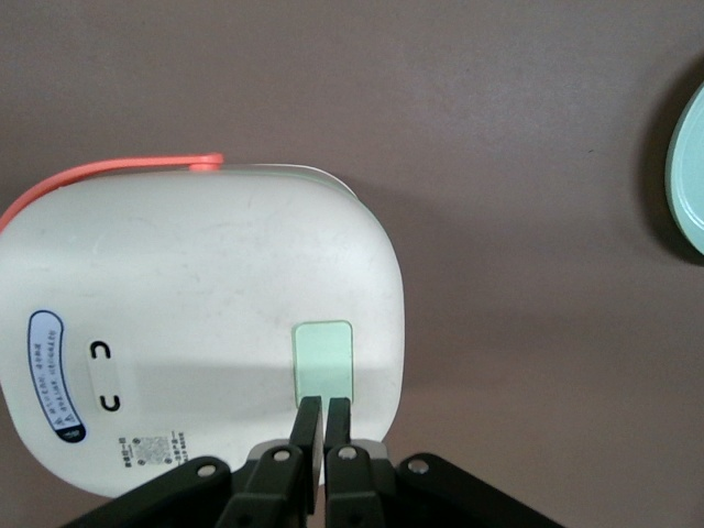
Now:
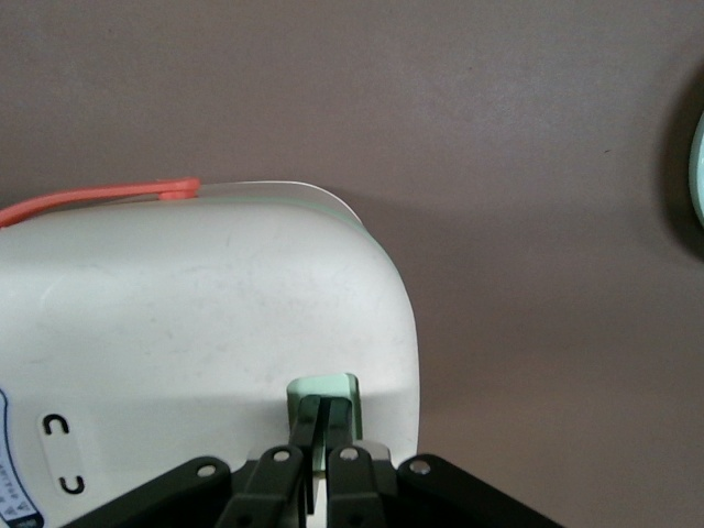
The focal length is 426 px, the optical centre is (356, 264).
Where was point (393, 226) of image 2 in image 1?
[391, 211]
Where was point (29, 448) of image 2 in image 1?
[77, 369]
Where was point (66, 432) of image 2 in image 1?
[108, 357]
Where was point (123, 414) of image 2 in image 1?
[156, 344]
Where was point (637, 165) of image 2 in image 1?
[618, 165]
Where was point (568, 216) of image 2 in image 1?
[553, 209]
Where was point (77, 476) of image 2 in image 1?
[114, 396]
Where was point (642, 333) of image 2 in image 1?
[619, 322]
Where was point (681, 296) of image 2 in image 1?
[656, 289]
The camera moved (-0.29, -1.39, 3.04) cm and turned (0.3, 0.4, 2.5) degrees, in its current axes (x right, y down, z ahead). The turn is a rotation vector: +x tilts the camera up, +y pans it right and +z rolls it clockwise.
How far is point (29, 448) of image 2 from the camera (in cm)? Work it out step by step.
In image 1: (77, 369)
Lens distortion: small
Corrected for the turn = (77, 369) rotated by (-0.3, -0.4, -2.5) degrees = (77, 384)
Shift in y = 384 - 448 = -64 px
Pixels from centre = 384 - 264 = 120 px
Depth = (focal length · move down - pixels from centre · move ahead) / shift = (426 · (-1.39) - 120 · 3.04) / (-64) = (-592.14 - 364.8) / (-64) = -956.94 / (-64) = 15.0 cm
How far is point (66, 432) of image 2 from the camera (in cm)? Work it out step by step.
In image 1: (108, 357)
Lens distortion: small
Corrected for the turn = (108, 357) rotated by (-0.3, -0.4, -2.5) degrees = (108, 371)
Shift in y = 371 - 432 = -61 px
Pixels from centre = 371 - 264 = 107 px
Depth = (focal length · move down - pixels from centre · move ahead) / shift = (426 · (-1.39) - 107 · 3.04) / (-61) = (-592.14 - 325.28) / (-61) = -917.42 / (-61) = 15.0 cm
